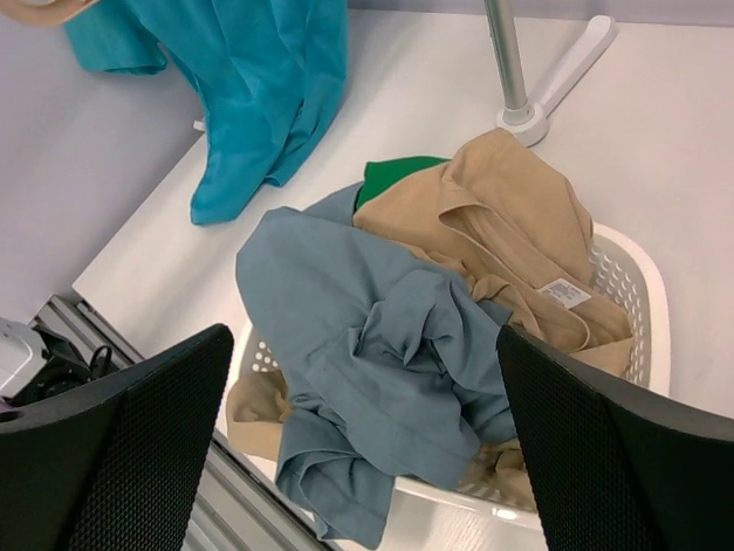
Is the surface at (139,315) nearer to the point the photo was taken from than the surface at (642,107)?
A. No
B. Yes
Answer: A.
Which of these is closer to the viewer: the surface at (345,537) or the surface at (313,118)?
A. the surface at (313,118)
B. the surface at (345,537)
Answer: B.
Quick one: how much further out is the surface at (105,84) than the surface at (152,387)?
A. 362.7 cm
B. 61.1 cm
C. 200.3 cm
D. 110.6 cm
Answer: B.
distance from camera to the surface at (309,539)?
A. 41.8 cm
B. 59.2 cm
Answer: A.
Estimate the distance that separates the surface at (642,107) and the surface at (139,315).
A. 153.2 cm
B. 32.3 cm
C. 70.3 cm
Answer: C.
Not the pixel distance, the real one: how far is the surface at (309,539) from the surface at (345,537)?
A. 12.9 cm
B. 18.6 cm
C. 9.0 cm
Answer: A.
